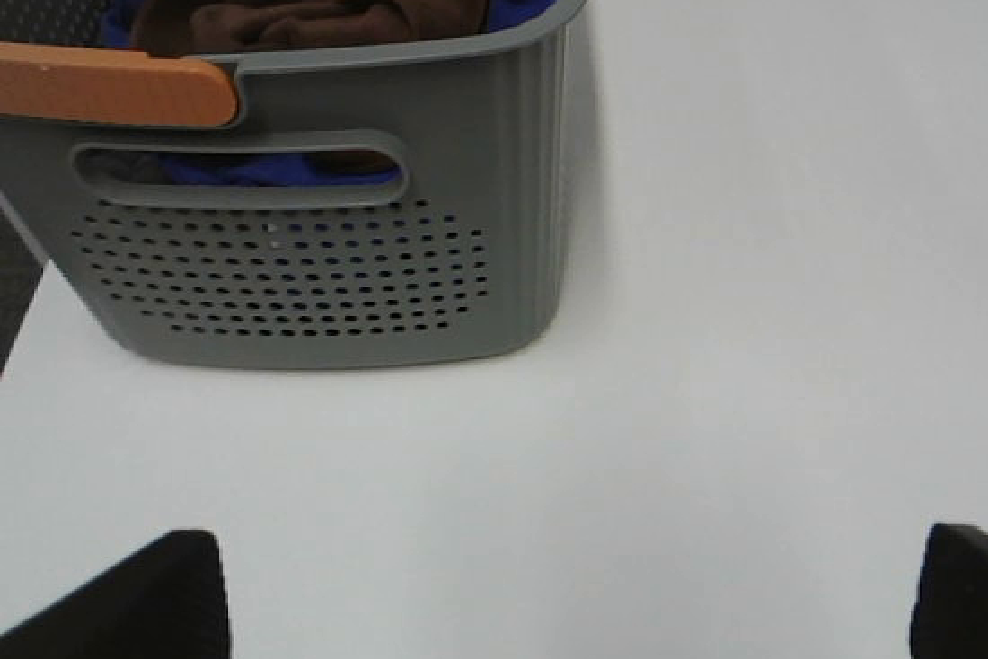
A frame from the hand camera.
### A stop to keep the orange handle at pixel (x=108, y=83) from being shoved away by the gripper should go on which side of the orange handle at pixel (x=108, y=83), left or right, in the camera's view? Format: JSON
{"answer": "left"}

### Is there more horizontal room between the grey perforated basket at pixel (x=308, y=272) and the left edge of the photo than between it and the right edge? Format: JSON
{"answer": "no"}

